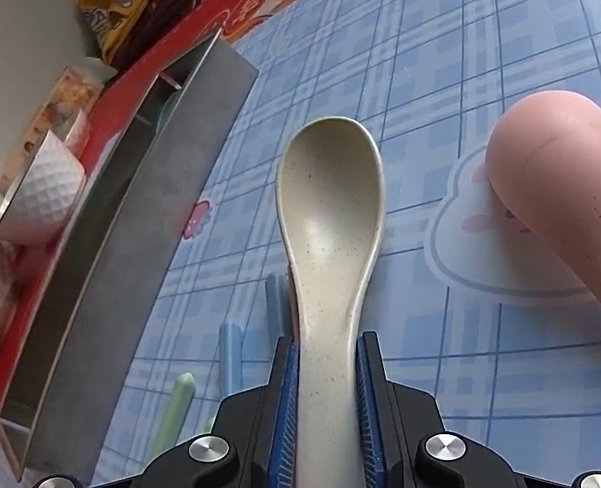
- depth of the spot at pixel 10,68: 86.2 centimeters
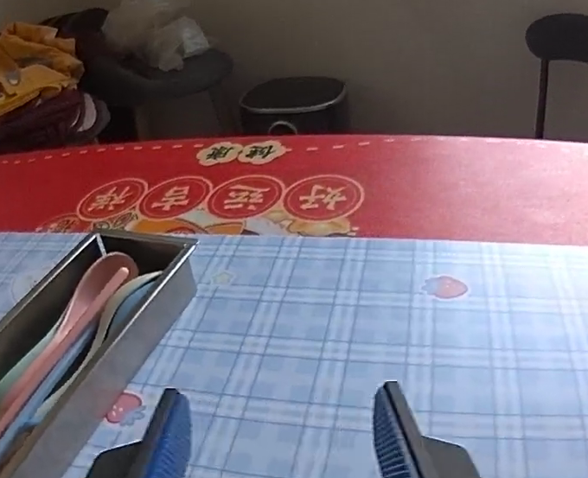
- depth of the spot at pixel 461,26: 112.8 centimeters
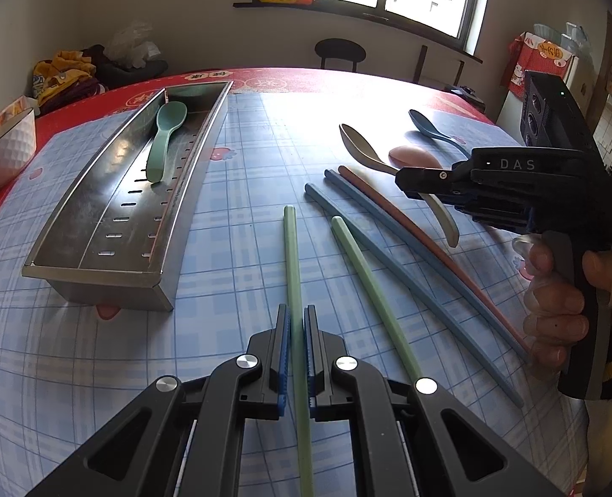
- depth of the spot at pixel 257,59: 98.0 centimeters
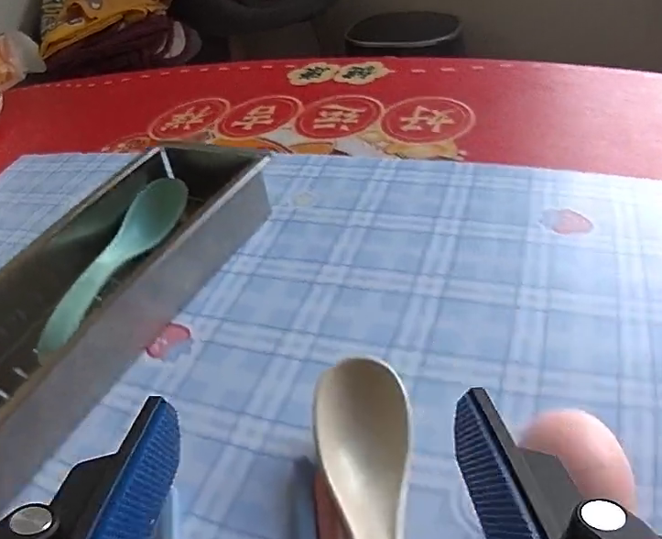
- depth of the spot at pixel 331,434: 19.8 centimeters
